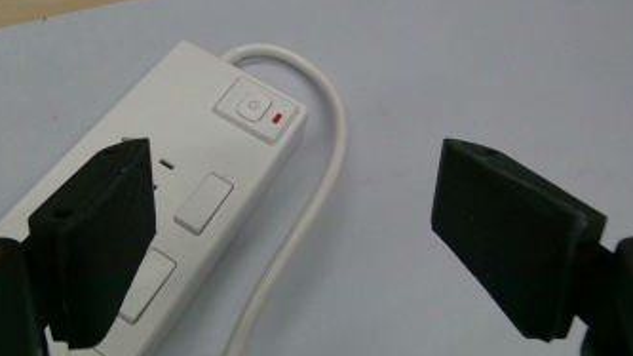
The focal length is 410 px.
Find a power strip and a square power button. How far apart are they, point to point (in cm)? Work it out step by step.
Power strip: at (221, 124), depth ≈ 21.1 cm
Square power button: at (249, 107), depth ≈ 21.5 cm
Gap in the image plane ≈ 1.7 cm
Depth gap = 21.5 - 21.1 = 0.4 cm
Straight-line distance = sqrt(gap in the image plane^2 + depth gap^2) = sqrt(1.7^2 + 0.4^2) = 1.7 cm
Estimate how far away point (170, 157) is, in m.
0.200
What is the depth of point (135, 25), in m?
0.269
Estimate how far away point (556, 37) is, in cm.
30.3
